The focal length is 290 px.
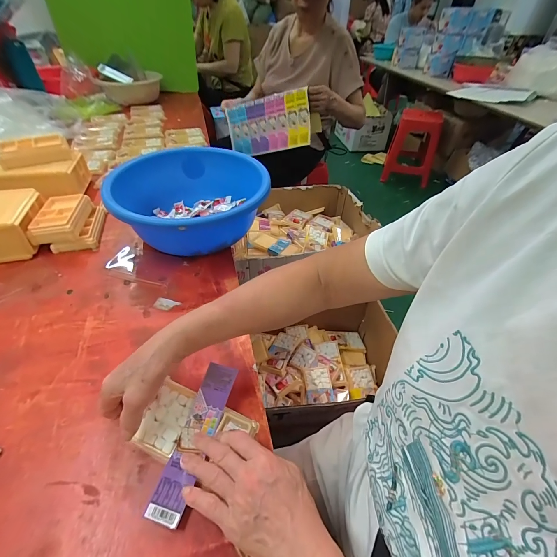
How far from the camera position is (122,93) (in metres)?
1.26

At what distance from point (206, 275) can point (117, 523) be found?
1.208 feet

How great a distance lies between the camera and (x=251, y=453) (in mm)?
304

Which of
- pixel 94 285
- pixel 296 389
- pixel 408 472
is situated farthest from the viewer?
pixel 296 389

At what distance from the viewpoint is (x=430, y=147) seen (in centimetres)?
211.4

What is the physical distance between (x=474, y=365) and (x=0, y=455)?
49.5cm

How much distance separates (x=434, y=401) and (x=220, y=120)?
187.2 cm

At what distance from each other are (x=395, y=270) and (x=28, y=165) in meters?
0.84

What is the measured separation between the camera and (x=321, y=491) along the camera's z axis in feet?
1.41

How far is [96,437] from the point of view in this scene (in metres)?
0.35

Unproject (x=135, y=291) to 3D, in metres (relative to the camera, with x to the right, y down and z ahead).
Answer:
(-0.257, 0.024, 0.524)

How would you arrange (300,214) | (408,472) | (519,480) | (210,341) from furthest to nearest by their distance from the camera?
(300,214) → (210,341) → (408,472) → (519,480)

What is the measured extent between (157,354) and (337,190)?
0.95m

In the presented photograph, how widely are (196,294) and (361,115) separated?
105.8 cm

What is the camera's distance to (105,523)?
0.29 meters

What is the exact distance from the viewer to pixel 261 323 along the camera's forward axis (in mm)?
356

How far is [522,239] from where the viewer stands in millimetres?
193

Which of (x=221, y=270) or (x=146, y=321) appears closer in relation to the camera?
(x=146, y=321)

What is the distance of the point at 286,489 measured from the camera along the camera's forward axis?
0.28 metres

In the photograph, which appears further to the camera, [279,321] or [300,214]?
[300,214]

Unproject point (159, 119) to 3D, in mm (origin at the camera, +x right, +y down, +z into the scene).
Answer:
(-482, -643, 1180)

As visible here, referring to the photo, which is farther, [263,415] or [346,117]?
[346,117]

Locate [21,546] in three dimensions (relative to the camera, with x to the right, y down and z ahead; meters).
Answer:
(-0.248, 0.257, 0.281)
